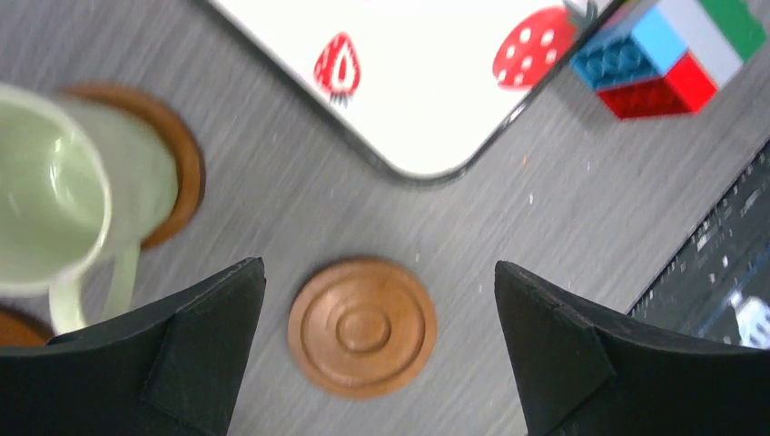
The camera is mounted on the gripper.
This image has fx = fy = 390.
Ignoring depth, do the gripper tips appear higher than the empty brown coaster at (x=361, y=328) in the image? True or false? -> True
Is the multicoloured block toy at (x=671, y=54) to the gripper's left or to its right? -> right
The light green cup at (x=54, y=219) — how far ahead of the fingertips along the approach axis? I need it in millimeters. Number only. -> 62
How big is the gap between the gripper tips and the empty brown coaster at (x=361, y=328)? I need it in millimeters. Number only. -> 152
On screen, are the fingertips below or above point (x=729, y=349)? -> Above
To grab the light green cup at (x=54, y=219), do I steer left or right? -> left
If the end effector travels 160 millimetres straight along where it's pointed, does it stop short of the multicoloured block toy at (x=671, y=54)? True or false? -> False
